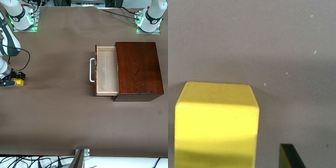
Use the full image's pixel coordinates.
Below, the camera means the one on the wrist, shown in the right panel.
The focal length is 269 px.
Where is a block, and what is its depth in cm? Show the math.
Location: (217, 131)
Opposite edges: (174, 129), (257, 134)
Size in pixels = √((257 - 174)² + (134 - 129)²) = 83 px
Real size ≈ 4.9 cm
Depth = focal length × real size / size in pixels = 269 × 4.9 / 83 = 15.9 cm
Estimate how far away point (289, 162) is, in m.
0.126
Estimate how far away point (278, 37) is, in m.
0.196
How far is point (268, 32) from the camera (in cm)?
19.6
